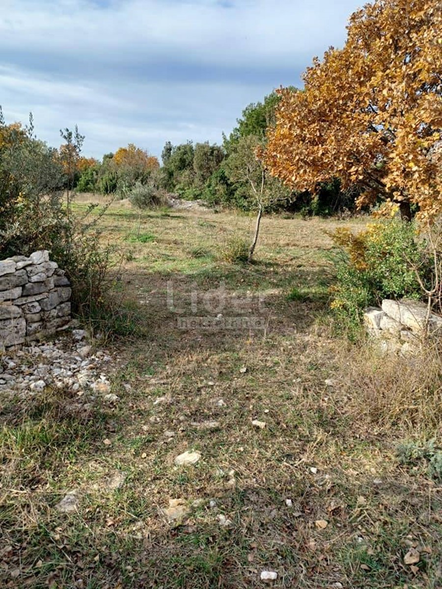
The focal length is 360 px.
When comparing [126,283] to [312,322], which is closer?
[312,322]

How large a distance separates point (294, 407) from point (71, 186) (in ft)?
17.5

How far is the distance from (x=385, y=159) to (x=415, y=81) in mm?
909

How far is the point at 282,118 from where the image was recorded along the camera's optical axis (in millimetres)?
5348

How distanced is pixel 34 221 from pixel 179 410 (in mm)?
2922

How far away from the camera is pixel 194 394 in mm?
3234

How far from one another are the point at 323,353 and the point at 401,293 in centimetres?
125

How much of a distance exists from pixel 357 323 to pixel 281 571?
10.4 feet

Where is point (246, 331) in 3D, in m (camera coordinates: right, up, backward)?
(0.34, -0.49, -4.74)

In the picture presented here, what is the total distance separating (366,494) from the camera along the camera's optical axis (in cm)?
216

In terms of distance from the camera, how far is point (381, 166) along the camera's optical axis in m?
5.15

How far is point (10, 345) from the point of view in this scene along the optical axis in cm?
363

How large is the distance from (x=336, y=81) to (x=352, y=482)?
4805 millimetres

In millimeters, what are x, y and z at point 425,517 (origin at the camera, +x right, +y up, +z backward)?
(1142, -1246, -1995)

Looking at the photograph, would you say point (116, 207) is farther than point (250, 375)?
Yes

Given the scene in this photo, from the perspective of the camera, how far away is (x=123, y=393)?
3166 mm

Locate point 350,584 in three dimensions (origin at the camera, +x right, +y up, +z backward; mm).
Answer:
(597, -1340, -1648)

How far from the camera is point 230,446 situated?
255 cm

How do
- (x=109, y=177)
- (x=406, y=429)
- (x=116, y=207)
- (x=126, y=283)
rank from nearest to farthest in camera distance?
(x=406, y=429)
(x=126, y=283)
(x=116, y=207)
(x=109, y=177)

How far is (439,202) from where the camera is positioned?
11.1 feet

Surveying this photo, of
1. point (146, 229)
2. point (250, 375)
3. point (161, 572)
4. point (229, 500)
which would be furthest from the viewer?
point (146, 229)

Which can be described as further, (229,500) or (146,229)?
(146,229)

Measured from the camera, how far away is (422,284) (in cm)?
388
